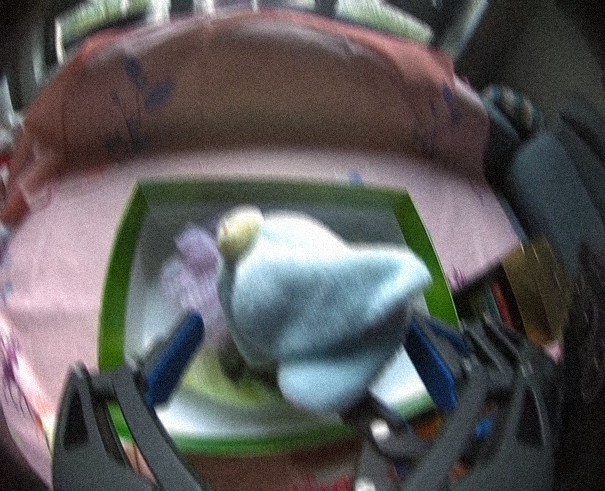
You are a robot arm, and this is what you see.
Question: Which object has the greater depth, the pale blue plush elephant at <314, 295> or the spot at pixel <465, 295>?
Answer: spot at pixel <465, 295>

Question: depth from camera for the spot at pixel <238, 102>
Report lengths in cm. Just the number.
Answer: 29.9

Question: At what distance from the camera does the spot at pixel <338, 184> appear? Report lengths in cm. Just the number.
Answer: 20.6

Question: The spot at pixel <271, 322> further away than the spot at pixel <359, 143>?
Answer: no

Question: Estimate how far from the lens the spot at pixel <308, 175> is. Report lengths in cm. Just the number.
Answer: 30.7

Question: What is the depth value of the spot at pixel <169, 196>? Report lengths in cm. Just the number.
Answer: 18.0

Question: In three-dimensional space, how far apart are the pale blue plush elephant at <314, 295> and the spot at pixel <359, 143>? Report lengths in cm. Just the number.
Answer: 37.9

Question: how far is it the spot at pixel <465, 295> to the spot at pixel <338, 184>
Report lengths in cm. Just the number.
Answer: 16.3

